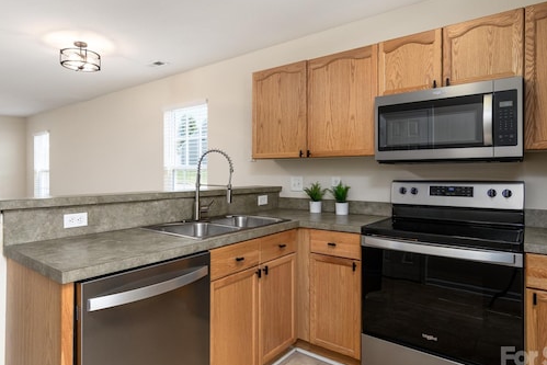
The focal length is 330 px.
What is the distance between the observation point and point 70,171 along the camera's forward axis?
5.83m

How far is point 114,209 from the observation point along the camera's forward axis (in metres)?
1.85

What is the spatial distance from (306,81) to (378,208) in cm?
116

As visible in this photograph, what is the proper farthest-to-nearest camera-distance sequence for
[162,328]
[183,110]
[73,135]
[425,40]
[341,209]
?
[73,135] → [183,110] → [341,209] → [425,40] → [162,328]

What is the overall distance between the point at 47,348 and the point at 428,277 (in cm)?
180

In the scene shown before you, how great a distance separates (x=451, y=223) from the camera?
7.18 feet

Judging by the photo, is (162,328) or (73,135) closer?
(162,328)

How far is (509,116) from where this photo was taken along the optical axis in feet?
5.85

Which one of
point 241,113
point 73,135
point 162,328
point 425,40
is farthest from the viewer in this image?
point 73,135

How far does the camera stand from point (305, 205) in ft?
9.81

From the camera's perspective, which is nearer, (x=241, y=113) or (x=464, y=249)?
(x=464, y=249)

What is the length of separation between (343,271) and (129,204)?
1408 millimetres

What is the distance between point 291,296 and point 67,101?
545 cm

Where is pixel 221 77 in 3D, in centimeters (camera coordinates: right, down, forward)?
(-59, -120, 367)

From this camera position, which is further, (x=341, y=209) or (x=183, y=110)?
(x=183, y=110)

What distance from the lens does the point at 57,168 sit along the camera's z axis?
619 cm

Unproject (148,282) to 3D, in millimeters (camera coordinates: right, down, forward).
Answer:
(-526, 417, 1354)

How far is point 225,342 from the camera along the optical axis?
1795 millimetres

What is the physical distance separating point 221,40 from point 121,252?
239 centimetres

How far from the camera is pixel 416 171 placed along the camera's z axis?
2.47m

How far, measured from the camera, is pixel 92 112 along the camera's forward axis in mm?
5354

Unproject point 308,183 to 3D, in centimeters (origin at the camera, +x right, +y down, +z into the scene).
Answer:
(32, 1, 300)

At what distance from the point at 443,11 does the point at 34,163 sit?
8030 mm
